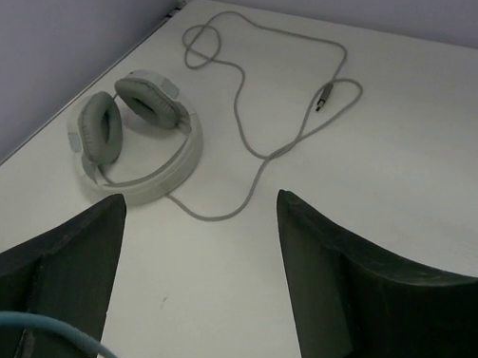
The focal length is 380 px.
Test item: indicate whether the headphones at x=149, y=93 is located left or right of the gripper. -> left
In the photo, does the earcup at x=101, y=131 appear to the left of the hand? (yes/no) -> yes
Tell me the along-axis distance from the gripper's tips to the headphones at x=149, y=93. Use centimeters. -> approximately 31.5 centimeters
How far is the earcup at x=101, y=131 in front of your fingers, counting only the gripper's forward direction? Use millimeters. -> approximately 297 millimeters
